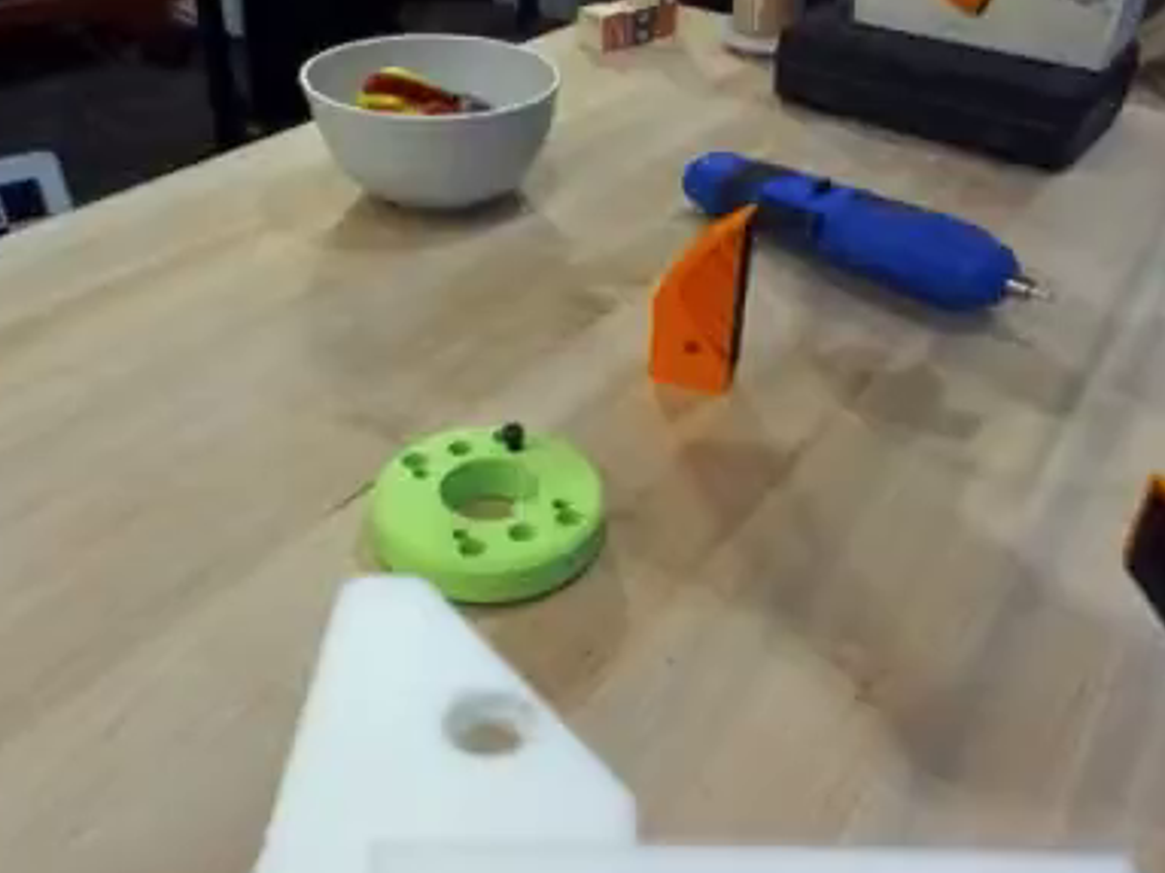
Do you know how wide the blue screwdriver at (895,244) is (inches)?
1.6 in
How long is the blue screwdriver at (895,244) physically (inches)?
8.7 in
